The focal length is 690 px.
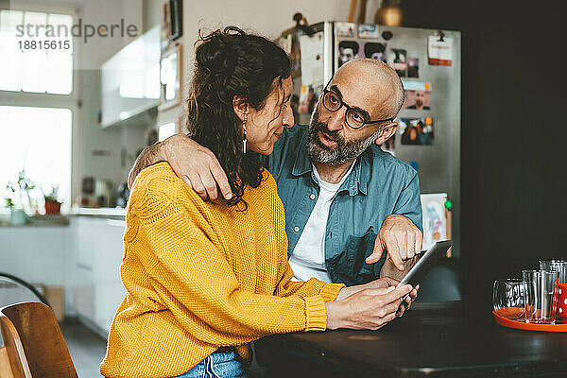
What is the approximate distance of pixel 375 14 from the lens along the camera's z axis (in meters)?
3.58

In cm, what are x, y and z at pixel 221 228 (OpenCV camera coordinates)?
(-14, 9, 152)

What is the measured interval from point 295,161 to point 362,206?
0.25m

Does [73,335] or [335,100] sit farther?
[73,335]

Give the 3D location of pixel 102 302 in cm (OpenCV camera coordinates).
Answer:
(-121, 76, 461)

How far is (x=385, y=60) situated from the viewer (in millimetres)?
3279

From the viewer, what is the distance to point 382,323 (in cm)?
143

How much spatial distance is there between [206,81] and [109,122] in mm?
4431

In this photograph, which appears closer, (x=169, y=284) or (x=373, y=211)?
(x=169, y=284)

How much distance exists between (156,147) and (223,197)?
27 centimetres

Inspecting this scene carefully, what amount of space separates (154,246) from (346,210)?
842mm

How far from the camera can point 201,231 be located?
141cm

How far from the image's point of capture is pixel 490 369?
1130 mm

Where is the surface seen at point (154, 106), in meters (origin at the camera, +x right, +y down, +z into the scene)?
(-0.90, -0.57, 4.80)

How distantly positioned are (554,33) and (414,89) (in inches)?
26.5

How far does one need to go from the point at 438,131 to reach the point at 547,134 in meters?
0.50

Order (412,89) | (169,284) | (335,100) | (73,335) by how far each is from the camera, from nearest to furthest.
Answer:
(169,284)
(335,100)
(412,89)
(73,335)

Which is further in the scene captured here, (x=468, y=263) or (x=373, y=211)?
(x=468, y=263)

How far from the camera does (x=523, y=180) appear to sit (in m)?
3.33

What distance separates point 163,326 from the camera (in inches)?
56.3

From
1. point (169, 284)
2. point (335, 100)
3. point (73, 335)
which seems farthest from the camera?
point (73, 335)

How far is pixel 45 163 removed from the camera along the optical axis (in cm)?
564

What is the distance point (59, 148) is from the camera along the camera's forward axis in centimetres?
579
